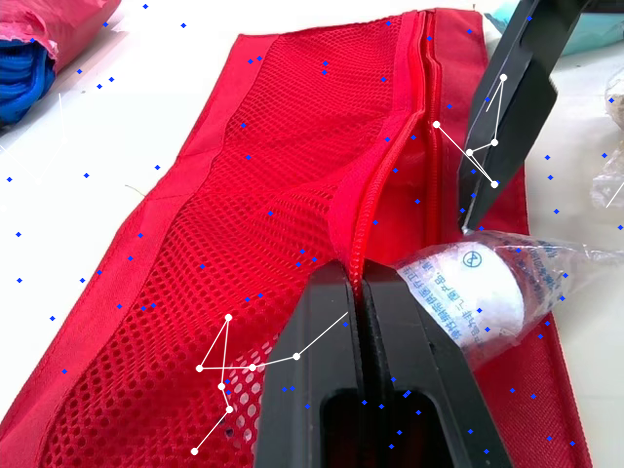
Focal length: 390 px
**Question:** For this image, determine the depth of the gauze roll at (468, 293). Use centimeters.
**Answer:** 9.9

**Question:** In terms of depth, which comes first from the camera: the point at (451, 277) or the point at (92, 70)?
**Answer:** point at (451, 277)

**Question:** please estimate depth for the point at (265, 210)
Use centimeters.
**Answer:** 15.4

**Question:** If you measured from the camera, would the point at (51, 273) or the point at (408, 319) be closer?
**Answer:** point at (408, 319)

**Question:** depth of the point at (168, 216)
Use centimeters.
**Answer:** 17.0

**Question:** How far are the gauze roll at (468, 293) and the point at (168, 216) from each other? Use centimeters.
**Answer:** 12.9

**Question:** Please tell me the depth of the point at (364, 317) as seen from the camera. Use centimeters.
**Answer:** 7.5

